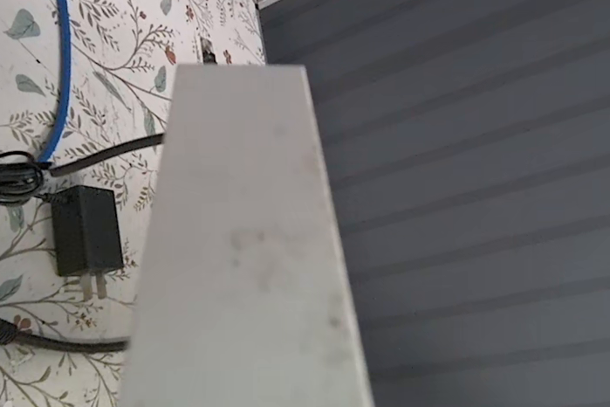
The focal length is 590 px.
Is the sign of range_to(the small black adapter at 86,230) minus range_to(the switch at 243,398) negative or positive?
A: positive B: negative
Answer:
A
Is pulling the switch at 243,398 to the right in the photo a way to move it away from the small black adapter at 86,230?
A: yes B: no
Answer:
A
If the switch at 243,398 and the small black adapter at 86,230 swapped places, which one would move leftward in the picture, the switch at 243,398 or the small black adapter at 86,230?
A: the small black adapter B: the switch
Answer:
B
